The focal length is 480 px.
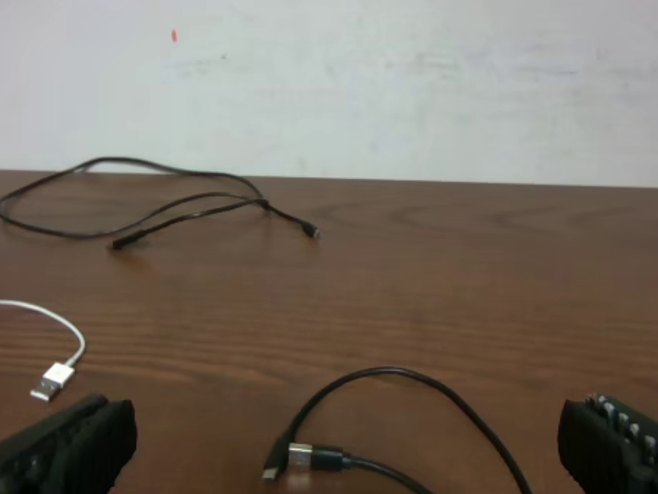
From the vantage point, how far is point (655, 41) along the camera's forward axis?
514 millimetres

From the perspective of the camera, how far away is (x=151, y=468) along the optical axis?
266 millimetres

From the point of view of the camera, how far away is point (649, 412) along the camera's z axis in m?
0.29

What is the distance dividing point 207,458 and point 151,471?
0.03 meters

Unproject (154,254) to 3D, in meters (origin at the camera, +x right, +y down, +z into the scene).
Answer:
(-0.165, 0.007, 0.461)

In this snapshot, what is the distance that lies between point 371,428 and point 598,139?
48.3 cm

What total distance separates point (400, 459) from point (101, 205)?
1.445 ft

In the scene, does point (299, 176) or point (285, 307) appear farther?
point (299, 176)

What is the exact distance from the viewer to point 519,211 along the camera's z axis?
1.759 feet

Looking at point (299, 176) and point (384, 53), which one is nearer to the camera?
point (384, 53)

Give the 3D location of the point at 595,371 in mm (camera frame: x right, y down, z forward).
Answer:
(188, 88, 324)

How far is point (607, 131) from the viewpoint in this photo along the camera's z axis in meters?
0.56

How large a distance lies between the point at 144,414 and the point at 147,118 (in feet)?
1.36

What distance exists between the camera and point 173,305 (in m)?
0.39

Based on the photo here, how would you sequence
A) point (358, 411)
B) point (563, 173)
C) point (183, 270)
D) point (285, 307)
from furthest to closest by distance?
point (563, 173)
point (183, 270)
point (285, 307)
point (358, 411)

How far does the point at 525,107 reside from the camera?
0.56 meters

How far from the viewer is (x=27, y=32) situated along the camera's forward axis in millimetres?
562

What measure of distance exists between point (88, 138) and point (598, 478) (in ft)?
2.19

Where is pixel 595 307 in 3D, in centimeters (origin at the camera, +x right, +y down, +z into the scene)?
(22.4, 5.0, 38.8)

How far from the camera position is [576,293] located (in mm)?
402

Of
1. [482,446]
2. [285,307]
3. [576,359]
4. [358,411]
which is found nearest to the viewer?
[482,446]

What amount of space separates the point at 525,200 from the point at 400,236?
0.607 ft

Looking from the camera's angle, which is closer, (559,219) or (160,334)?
(160,334)
